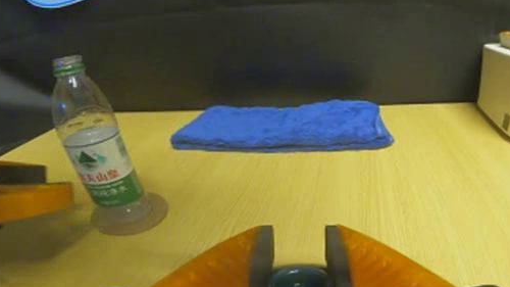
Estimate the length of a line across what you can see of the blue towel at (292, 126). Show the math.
Physical size ≈ 34.7 cm
Edges: (176, 132), (383, 123)
Apparent size = sqrt((383 - 176)^2 + (132 - 123)^2) = 207 px
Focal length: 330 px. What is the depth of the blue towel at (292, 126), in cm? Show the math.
Distance from the camera = focal length * physical size / apparent size = 330 * 34.7 / 207 = 55.3 cm
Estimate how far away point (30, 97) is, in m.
0.65
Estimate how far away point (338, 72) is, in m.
0.58
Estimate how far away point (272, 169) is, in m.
0.44
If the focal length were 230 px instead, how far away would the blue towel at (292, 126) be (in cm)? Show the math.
Distance from the camera = focal length * physical size / apparent size = 230 * 34.7 / 207 = 38.6 cm
